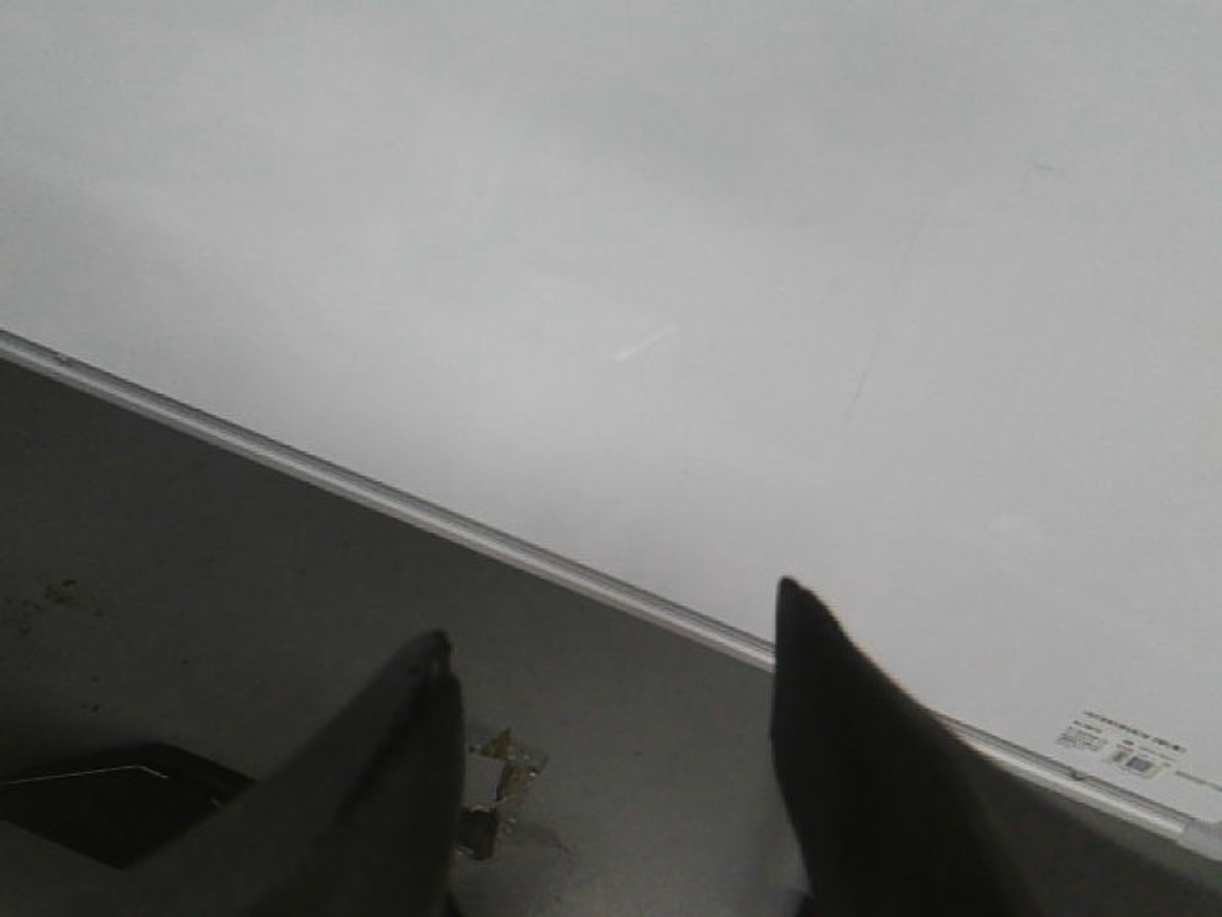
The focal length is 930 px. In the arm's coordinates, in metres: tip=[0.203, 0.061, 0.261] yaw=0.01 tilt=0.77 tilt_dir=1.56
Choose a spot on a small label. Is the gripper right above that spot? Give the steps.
Small label: at (1112, 751)
Spot straight below the gripper: (607, 827)
Gap right in the image: about 0.210 m
Gap up in the image: about 0.013 m
Image right, in the arm's axes = (cos(yaw), sin(yaw)) = (cos(0.01), sin(0.01)) = (1.000, 0.010)
Image up, in the arm's axes = (-sin(yaw), cos(yaw)) = (-0.010, 1.000)
Move = gap right * image right + gap up * image up = 0.210 * (1.000, 0.010) + 0.013 * (-0.010, 1.000) = (0.210, 0.015) m
Target = tip + move = (0.203, 0.061) + (0.210, 0.015) = (0.413, 0.076) m
Distance to move = sqrt(0.210^2 + 0.015^2) = 0.211 m
Lined up (within 0.02 m)? 0.211 >= 0.02, so no
